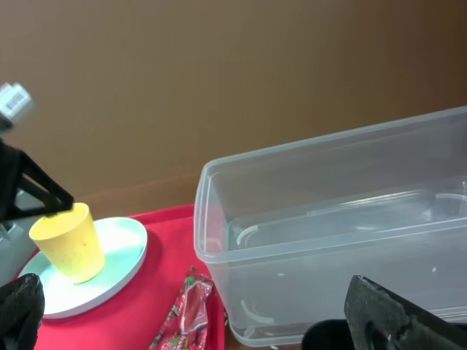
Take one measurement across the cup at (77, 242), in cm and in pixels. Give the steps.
True span: about 6.1 cm
Edge pixels: (47, 256), (96, 235)
Apparent span = sqrt((96 - 47)^2 + (256 - 235)^2) = 53 px
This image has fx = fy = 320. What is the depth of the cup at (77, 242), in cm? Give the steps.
Depth = focal length * true span / apparent span = 320 * 6.1 / 53 = 36.8 cm
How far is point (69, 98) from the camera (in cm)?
59.5
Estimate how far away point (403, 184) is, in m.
0.374
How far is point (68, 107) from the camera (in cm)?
60.2
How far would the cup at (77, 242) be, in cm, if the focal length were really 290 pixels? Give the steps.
Depth = focal length * true span / apparent span = 290 * 6.1 / 53 = 33.4 cm
